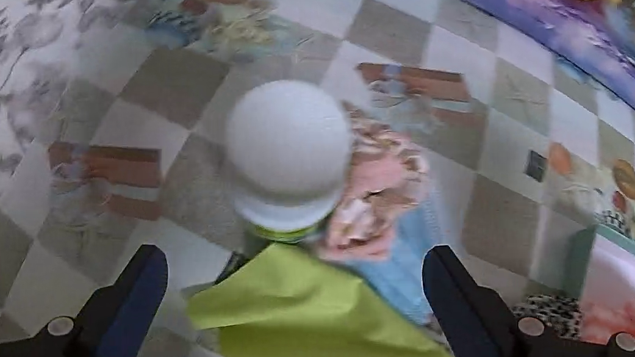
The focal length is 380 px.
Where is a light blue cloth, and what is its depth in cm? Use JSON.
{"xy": [407, 265], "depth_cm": 20.9}
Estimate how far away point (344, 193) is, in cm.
19.1
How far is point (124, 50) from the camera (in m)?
0.278
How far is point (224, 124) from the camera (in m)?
0.257
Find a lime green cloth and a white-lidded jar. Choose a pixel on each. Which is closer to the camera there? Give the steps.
Lime green cloth: pixel (325, 331), depth ≈ 20.2 cm
White-lidded jar: pixel (287, 151), depth ≈ 14.2 cm
Comparison: 14.2 < 20.2
Closer: white-lidded jar
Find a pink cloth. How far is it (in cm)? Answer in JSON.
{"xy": [379, 194], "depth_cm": 20.6}
